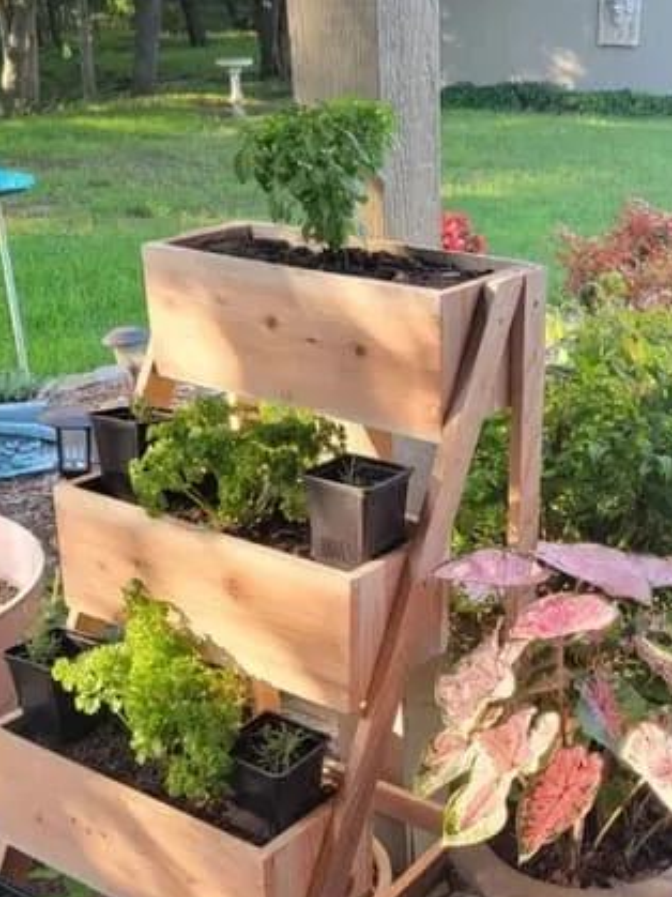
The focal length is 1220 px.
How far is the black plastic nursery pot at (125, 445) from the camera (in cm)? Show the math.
Edge pixels: (122, 405), (122, 497)
Physical size ≈ 12.6 cm
Size in pixels = 497 - 405 = 92 px
Depth = focal length * physical size / size in pixels = 1220 * 12.6 / 92 = 167.1 cm
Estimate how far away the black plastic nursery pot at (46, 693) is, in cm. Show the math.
Edge pixels: (57, 629), (58, 746)
Physical size ≈ 15.9 cm
Size in pixels = sqrt((58 - 57)^2 + (746 - 629)^2) = 117 px
Depth = focal length * physical size / size in pixels = 1220 * 15.9 / 117 = 165.8 cm
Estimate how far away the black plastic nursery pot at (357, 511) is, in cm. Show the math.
Edge pixels: (348, 453), (348, 569)
Physical size ≈ 13.8 cm
Size in pixels = 569 - 453 = 116 px
Depth = focal length * physical size / size in pixels = 1220 * 13.8 / 116 = 145.1 cm
